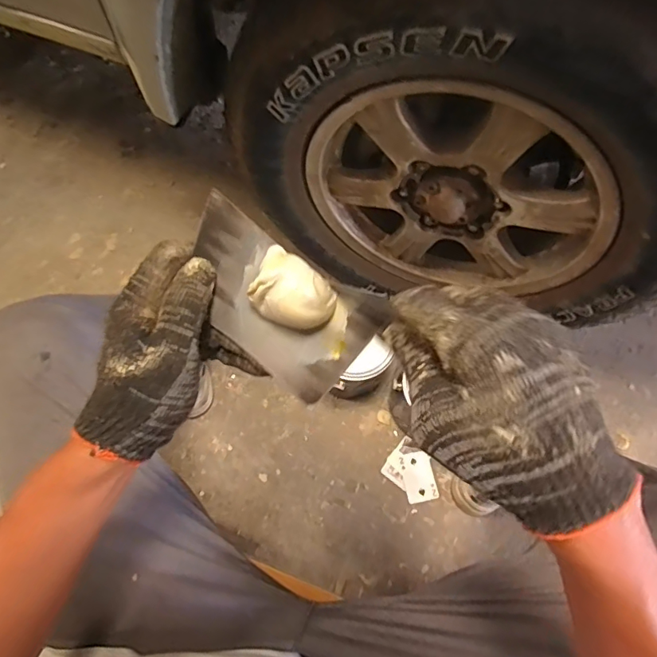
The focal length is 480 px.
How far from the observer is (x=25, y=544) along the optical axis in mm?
276

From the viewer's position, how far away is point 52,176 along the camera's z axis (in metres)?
1.048

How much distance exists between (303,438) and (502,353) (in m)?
0.689

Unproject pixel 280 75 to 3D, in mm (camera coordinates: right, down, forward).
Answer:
(-55, -290, 545)

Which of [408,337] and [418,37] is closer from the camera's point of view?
[408,337]

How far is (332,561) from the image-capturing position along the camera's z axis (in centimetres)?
80.7

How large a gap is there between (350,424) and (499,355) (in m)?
0.700

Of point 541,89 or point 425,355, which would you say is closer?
point 425,355

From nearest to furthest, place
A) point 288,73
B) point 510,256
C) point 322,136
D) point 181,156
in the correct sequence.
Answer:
point 288,73 < point 322,136 < point 510,256 < point 181,156

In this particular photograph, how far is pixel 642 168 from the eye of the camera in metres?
0.507

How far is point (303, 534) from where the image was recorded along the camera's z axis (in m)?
0.825

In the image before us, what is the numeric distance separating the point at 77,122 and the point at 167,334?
3.533ft

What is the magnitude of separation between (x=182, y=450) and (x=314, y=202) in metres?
0.492

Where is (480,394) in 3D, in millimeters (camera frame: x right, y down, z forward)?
(71, 31, 228)

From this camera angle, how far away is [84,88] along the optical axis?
3.612 feet

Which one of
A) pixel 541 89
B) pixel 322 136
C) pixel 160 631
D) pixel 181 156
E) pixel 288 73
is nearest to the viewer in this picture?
pixel 160 631

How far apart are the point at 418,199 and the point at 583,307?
0.300 meters

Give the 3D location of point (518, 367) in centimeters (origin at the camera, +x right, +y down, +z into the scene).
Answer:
(8.7, 1.8, 22.5)

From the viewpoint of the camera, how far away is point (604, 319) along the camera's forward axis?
0.753 m

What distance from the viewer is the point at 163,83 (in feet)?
2.042

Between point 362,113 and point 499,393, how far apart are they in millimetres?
482

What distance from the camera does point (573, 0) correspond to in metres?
0.389
